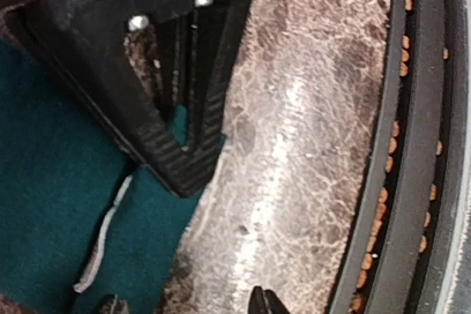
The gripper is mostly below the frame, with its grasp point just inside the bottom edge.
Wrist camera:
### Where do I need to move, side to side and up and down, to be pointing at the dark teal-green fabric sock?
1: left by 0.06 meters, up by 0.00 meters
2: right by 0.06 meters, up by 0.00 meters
1: left by 0.06 meters, up by 0.00 meters

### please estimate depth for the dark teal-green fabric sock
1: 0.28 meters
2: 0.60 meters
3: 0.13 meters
3: 0.13 meters

